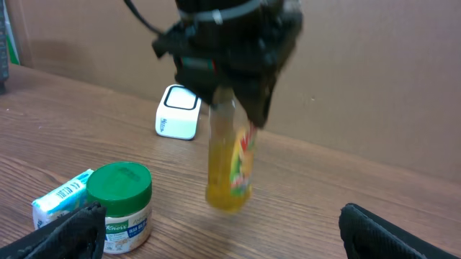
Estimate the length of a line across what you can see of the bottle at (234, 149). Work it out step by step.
Physical span: about 4.5 cm
Edge pixels: (208, 148), (254, 150)
Apparent span = sqrt((254 - 208)^2 + (150 - 148)^2) = 46 px
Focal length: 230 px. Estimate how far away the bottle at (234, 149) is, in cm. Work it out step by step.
Distance from the camera = focal length * physical span / apparent span = 230 * 4.5 / 46 = 22.5 cm
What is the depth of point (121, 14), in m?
0.659
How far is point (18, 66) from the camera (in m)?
0.800
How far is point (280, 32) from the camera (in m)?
0.158
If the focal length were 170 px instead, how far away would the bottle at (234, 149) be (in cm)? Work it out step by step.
Distance from the camera = focal length * physical span / apparent span = 170 * 4.5 / 46 = 16.6 cm
